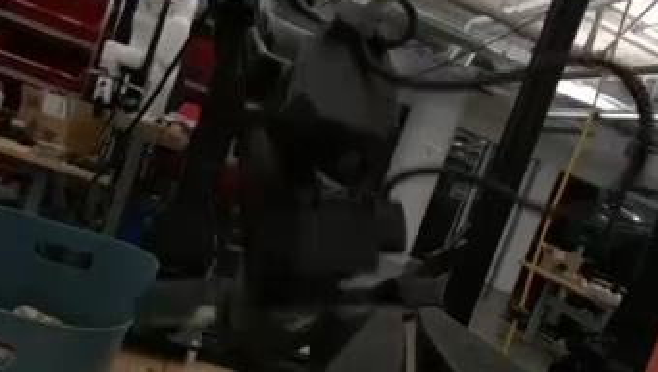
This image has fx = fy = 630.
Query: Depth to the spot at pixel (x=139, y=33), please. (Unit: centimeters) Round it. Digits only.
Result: 243
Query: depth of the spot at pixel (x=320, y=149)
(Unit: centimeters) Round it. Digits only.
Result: 33
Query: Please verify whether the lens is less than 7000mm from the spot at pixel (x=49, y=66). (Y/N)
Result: Y
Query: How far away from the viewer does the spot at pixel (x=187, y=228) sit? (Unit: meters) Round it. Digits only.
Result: 0.70
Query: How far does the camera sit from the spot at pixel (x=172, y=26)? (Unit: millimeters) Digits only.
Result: 2355
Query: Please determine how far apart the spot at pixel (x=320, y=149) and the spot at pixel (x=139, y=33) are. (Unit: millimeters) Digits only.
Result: 2283
